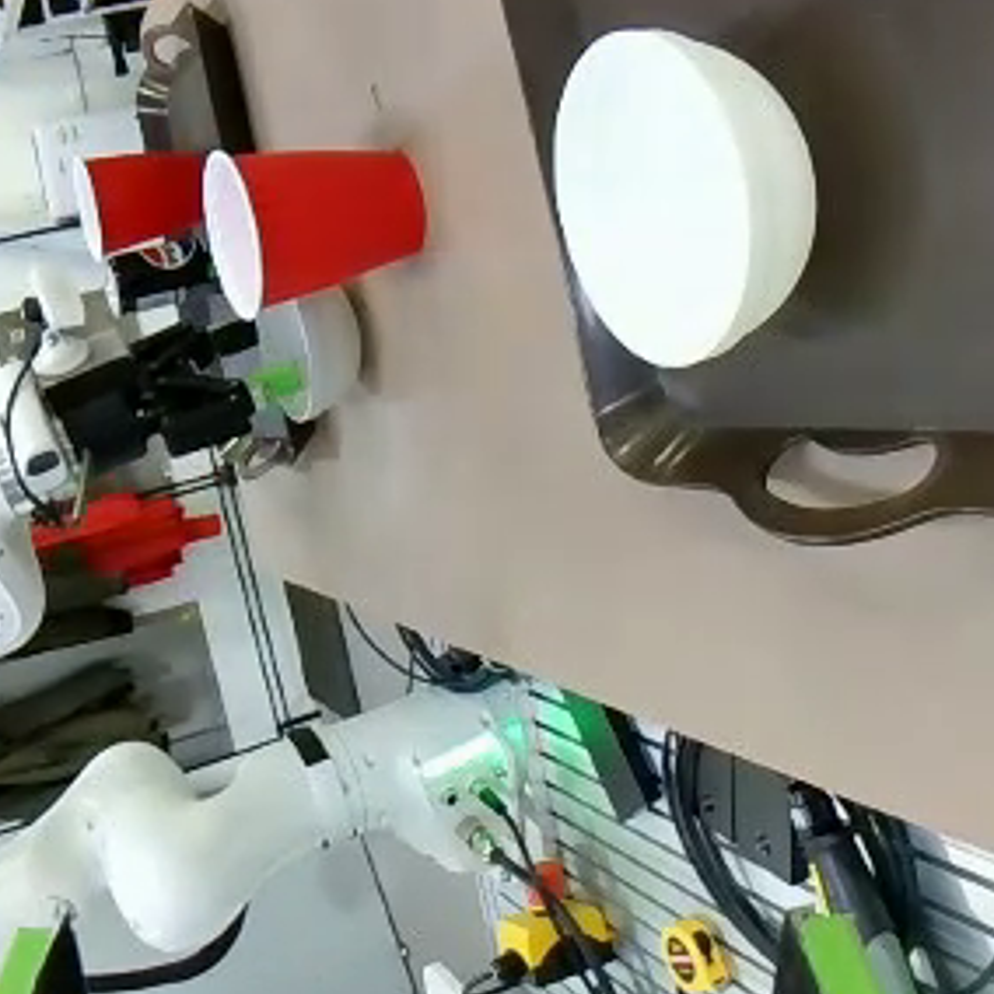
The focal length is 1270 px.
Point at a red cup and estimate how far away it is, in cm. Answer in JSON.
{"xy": [299, 222], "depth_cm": 66.2}
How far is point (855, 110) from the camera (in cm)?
36.8
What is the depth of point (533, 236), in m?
0.60
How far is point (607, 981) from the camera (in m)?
1.07
